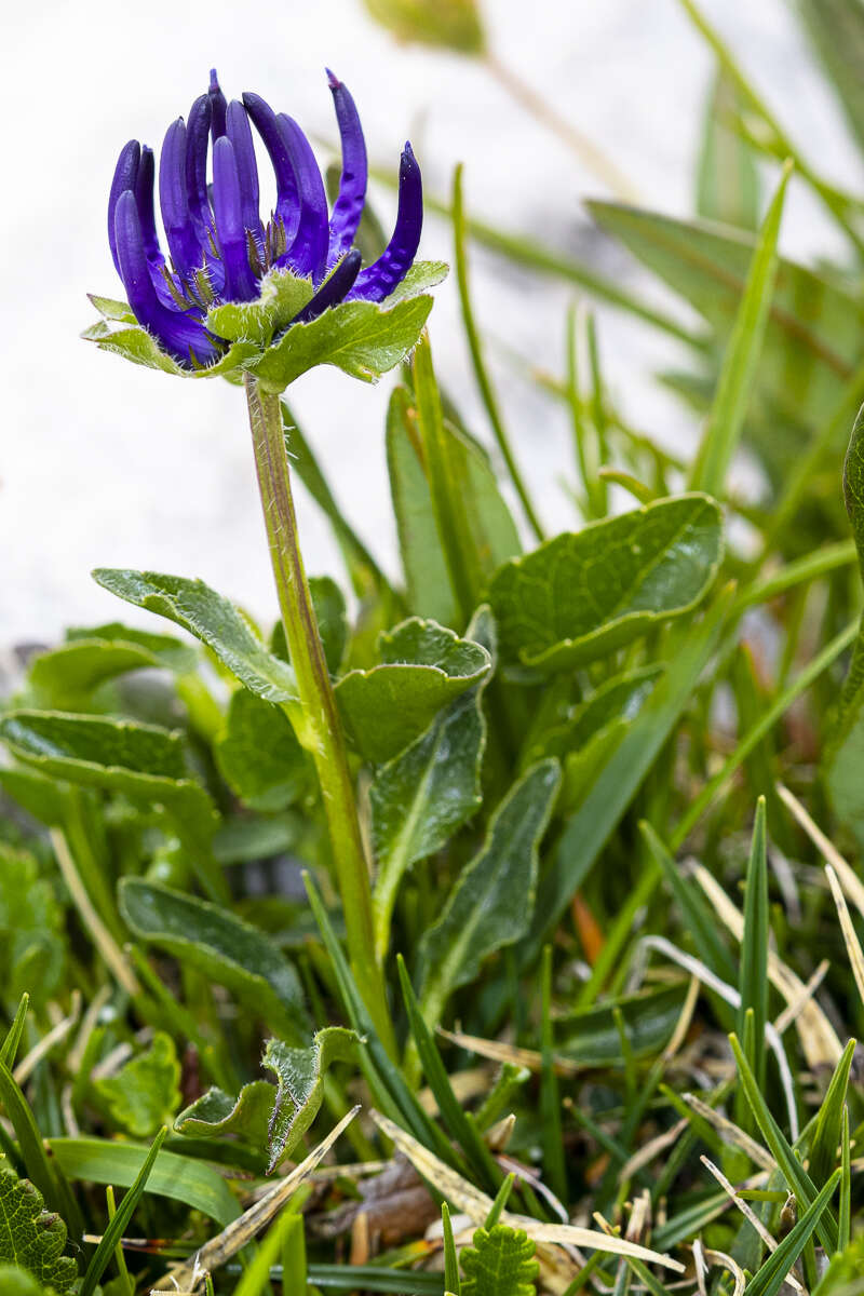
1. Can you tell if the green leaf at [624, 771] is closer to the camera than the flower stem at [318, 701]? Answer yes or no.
no
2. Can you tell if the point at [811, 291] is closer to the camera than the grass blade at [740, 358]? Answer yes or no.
no
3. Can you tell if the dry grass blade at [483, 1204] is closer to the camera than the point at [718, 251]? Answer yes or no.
yes
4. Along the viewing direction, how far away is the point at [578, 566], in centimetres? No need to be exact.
12 centimetres
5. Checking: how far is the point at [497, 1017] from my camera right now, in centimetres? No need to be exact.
13 centimetres
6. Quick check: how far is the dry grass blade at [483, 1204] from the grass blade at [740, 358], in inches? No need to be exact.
3 inches
